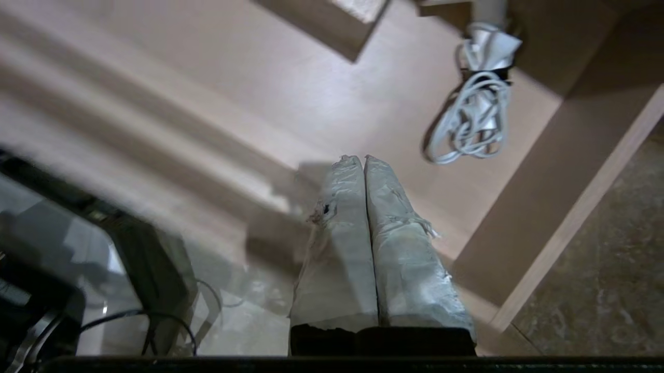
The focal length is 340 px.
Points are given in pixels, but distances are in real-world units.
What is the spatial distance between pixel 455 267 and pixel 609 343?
167mm

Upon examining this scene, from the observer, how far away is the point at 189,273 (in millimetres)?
707

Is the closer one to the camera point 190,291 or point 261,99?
point 261,99

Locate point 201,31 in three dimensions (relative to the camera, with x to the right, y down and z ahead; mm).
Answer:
(-156, -184, 390)

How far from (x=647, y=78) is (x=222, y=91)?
0.44 meters

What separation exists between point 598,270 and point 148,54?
592 mm

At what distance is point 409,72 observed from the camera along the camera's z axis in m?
0.40

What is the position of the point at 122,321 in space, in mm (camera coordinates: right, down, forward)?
(-304, 191, 474)

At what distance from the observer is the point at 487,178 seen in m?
0.43

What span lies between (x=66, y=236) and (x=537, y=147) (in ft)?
2.02

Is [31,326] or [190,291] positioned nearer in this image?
[31,326]

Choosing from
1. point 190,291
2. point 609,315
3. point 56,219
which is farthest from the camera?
point 190,291

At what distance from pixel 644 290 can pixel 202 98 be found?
1.723ft

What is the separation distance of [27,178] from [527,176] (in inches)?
25.21

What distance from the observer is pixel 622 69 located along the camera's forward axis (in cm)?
34.4

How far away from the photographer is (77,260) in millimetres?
447

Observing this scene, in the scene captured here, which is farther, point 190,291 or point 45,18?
point 190,291

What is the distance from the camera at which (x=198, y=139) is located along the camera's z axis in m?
0.41

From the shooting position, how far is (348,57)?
1.309 ft

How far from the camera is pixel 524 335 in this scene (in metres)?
0.44

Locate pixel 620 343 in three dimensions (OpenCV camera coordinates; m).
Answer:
(0.288, 0.156, 0.334)

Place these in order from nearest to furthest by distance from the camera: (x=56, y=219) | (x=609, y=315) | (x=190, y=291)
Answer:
(x=609, y=315), (x=56, y=219), (x=190, y=291)

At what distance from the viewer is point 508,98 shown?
15.94 inches
